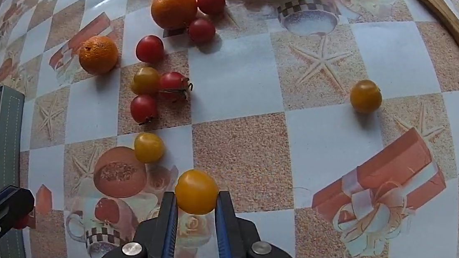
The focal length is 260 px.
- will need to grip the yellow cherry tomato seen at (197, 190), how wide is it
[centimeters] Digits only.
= 2
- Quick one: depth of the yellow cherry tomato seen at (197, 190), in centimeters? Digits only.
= 12
